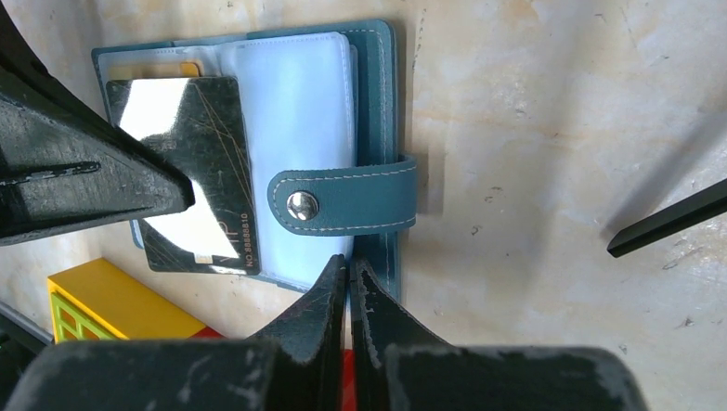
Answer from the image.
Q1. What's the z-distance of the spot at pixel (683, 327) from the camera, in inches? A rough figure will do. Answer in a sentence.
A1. It's 4 inches away.

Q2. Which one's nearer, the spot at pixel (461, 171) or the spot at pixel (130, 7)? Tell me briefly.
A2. Should be the spot at pixel (461, 171).

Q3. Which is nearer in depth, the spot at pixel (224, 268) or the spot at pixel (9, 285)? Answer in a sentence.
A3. The nearer one is the spot at pixel (224, 268).

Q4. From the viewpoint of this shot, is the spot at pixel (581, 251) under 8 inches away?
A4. Yes

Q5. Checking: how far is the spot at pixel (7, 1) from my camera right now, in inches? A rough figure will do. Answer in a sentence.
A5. It's 9 inches away.

